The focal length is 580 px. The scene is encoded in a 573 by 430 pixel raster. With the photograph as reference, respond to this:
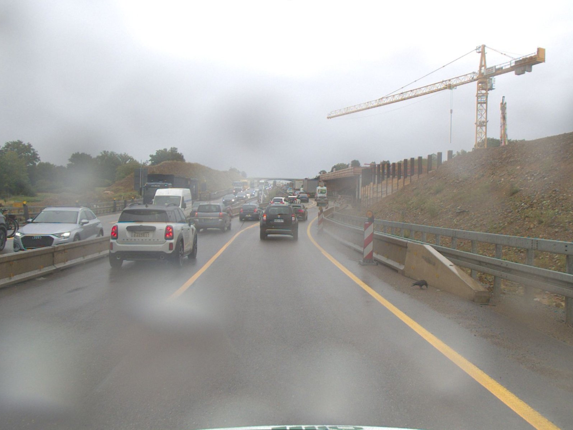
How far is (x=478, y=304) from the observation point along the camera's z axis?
1003cm

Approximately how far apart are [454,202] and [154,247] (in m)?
20.2

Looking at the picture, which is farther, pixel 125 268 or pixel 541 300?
pixel 125 268

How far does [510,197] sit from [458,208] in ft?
12.0

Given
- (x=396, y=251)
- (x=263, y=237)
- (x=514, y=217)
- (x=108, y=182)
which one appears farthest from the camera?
(x=263, y=237)

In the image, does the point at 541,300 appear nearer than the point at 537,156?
Yes

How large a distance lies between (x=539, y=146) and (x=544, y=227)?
13338 millimetres

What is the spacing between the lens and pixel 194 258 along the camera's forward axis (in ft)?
46.2

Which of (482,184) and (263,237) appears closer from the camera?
(263,237)

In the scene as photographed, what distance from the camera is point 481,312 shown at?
905 centimetres

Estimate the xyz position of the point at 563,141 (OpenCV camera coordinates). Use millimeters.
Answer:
(13524, -3438, 28230)

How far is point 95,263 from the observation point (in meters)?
13.7

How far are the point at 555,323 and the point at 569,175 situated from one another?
627 inches

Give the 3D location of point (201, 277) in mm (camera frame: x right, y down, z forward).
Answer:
(-1961, 1373, 13326)

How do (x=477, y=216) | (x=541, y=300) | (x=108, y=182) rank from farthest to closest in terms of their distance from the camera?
(x=477, y=216) → (x=108, y=182) → (x=541, y=300)

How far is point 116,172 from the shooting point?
546 inches

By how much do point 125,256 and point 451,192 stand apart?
22.9 m

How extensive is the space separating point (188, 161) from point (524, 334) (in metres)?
8.98

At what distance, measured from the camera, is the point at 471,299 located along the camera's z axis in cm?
1048

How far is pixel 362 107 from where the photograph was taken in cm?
1635

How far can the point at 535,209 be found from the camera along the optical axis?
828 inches

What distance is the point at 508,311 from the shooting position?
368 inches

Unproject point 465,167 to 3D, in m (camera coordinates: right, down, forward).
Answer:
(11.30, -2.85, 36.45)
